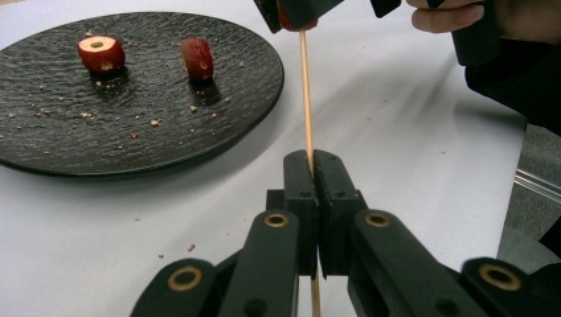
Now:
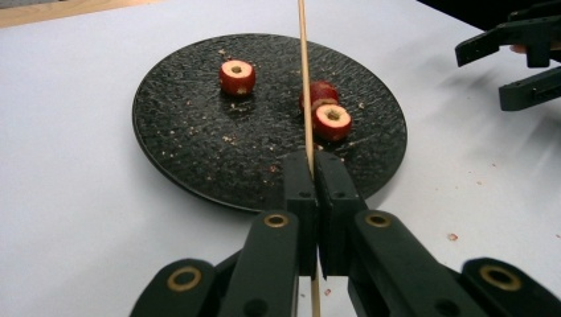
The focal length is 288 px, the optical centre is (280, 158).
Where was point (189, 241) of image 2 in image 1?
[33, 225]
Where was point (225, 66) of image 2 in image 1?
[83, 43]
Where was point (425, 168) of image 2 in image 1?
[313, 113]
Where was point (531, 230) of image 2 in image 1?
[415, 151]
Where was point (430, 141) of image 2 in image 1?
[320, 89]
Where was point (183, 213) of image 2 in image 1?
[29, 199]
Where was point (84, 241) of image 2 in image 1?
out of view
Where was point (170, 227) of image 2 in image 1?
[9, 217]
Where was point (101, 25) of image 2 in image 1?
out of view
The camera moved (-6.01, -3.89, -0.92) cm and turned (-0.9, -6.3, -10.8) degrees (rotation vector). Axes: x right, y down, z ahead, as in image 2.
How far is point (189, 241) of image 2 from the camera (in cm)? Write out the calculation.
In image 1: (33, 225)
Lens distortion: small
Corrected for the turn = (33, 225) rotated by (0.9, 6.3, 10.8) degrees = (77, 174)
Parallax in x = 77 - 189 = -112 px
Pixels from centre = 77 - 280 = -203 px
Depth = (focal length * move right - pixels from centre * move ahead) / parallax = (288 * (-6.01) - (-203) * (-0.92)) / (-112) = (-1730.88 - 186.76) / (-112) = -1917.64 / (-112) = 17.1 cm
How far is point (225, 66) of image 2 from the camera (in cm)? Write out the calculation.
In image 1: (83, 43)
Lens distortion: small
Corrected for the turn = (83, 43) rotated by (0.9, 6.3, 10.8) degrees = (148, 15)
Parallax in x = 148 - 225 = -77 px
Pixels from centre = 148 - 280 = -132 px
Depth = (focal length * move right - pixels from centre * move ahead) / parallax = (288 * (-6.01) - (-132) * (-0.92)) / (-77) = (-1730.88 - 121.44) / (-77) = -1852.32 / (-77) = 24.1 cm
